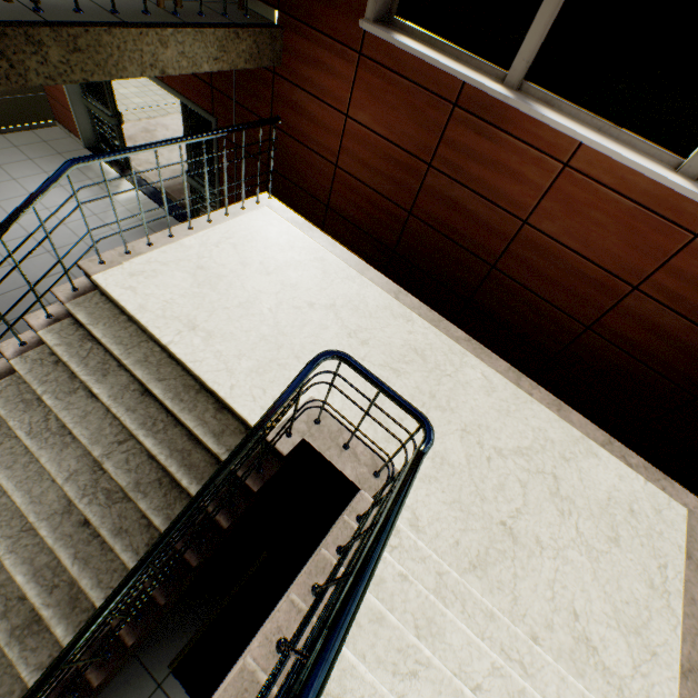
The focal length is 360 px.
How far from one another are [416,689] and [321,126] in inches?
177

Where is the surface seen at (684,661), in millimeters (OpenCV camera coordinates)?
(2396, 2237, 2543)

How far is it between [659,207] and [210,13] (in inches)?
156

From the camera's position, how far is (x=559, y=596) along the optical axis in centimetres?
260

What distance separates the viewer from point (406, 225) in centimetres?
376

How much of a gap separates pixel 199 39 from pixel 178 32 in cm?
19

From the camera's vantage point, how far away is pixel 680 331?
280 cm

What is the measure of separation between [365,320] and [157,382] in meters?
2.05

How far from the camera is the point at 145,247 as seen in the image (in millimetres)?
3669

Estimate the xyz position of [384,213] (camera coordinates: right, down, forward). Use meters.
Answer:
(0.38, -1.47, 3.85)

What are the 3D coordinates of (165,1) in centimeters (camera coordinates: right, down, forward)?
(-157, -296, 303)

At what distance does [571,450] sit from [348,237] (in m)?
3.31

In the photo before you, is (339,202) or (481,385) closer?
(481,385)

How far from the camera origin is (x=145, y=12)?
2.72 m

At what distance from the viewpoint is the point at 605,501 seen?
3.18 metres

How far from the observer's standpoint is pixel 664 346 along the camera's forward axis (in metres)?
2.92

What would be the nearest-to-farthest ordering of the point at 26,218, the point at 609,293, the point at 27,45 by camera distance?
the point at 27,45 < the point at 609,293 < the point at 26,218

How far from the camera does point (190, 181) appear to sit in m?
5.93

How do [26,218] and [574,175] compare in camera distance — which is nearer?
[574,175]

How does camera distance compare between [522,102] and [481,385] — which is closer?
[522,102]

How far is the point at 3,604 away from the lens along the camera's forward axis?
9.10 ft

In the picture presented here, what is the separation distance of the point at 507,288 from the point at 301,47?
10.0 ft

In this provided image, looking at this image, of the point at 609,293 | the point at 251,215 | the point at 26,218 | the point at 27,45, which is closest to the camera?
the point at 27,45
